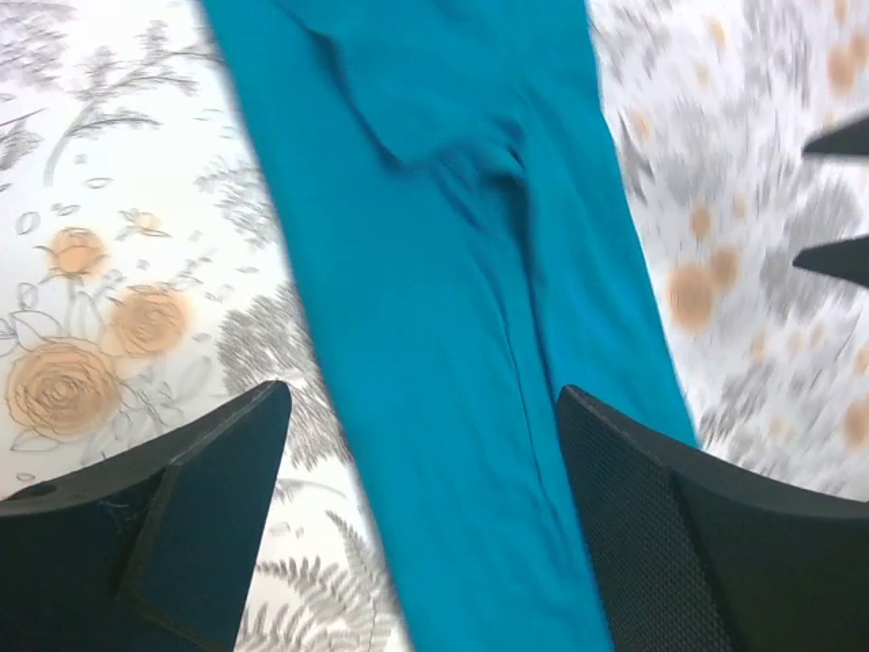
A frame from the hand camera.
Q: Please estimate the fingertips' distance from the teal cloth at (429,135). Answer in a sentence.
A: I'd put it at 0.18 metres.
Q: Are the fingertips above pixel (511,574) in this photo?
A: Yes.
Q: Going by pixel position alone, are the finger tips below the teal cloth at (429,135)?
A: Yes.
